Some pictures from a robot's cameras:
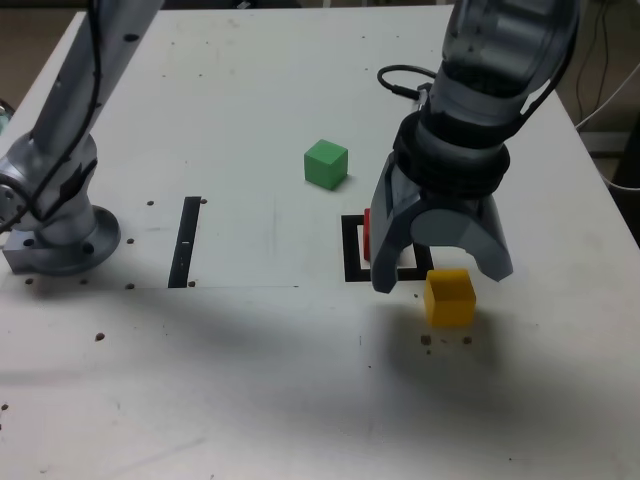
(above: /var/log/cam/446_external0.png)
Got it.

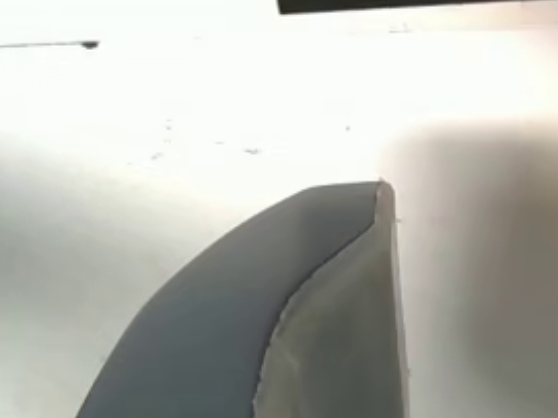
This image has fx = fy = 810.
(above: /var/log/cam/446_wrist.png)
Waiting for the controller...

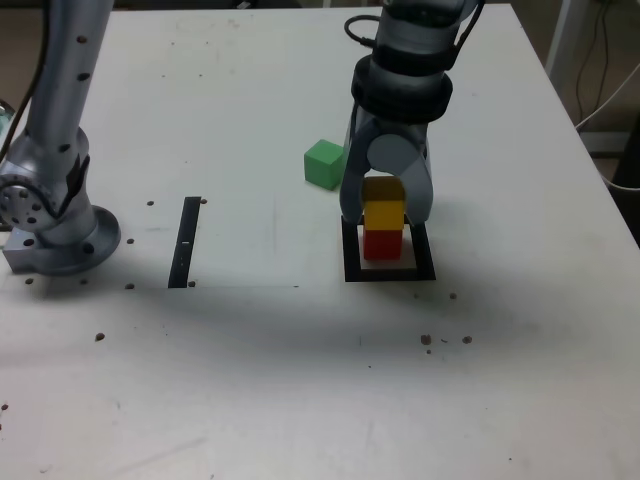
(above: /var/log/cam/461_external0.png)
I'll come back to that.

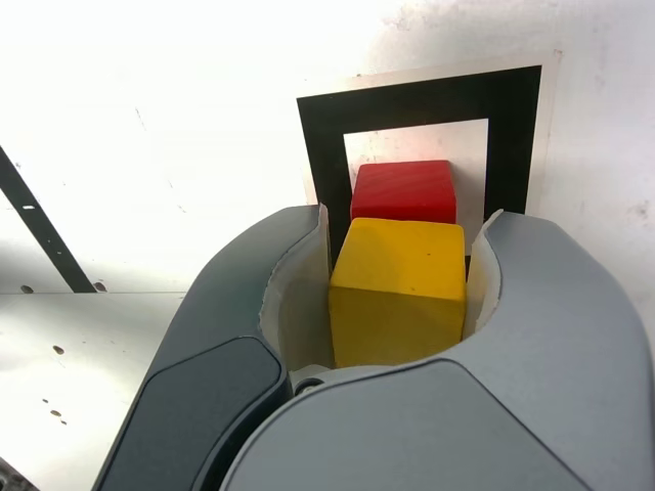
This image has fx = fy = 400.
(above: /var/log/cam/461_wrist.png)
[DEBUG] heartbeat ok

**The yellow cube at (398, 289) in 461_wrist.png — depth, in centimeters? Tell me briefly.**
Roughly 11.2 centimetres from the viewpoint.

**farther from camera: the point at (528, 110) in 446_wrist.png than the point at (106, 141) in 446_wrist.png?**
no

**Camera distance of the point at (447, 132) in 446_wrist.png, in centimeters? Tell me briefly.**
Somewhere near 19.2 centimetres.

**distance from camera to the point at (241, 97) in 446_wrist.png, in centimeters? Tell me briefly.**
Close to 20.6 centimetres.

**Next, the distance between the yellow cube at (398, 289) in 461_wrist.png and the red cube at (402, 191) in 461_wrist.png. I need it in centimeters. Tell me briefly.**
They're about 5.9 centimetres apart.

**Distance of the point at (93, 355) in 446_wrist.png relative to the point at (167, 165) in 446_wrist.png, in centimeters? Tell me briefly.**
Looks like 8.5 centimetres.

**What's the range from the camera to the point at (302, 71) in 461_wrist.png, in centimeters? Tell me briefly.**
Somewhere near 16.7 centimetres.

